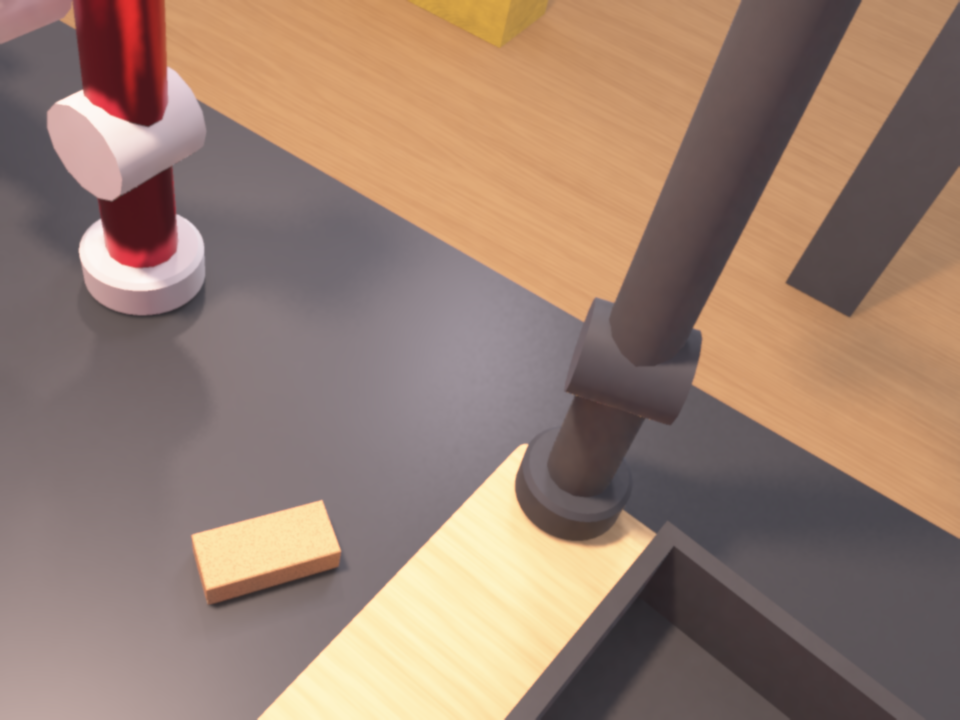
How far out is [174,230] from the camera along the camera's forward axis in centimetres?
70.6

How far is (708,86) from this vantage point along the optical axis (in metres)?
0.438

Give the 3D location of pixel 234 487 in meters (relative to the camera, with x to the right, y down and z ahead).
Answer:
(-0.168, 0.087, 0.643)

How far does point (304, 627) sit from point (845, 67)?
295.1cm

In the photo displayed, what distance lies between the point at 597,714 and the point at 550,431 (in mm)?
195

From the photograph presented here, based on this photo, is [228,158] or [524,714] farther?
[228,158]

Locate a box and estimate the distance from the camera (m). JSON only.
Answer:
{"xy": [265, 551], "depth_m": 0.594}

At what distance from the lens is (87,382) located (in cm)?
67.5

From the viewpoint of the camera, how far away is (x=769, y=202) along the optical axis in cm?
247.2

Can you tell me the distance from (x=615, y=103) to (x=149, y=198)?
215.3 cm

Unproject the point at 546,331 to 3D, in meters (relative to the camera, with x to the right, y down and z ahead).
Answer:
(0.056, -0.024, 0.791)

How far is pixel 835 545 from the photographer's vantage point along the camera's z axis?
0.706 metres

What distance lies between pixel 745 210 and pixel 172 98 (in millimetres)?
387

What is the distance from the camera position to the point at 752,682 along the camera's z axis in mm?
613

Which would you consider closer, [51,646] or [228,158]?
[51,646]

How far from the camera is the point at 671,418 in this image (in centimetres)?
55.6

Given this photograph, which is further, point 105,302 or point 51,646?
point 105,302

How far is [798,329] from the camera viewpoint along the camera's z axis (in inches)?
85.80
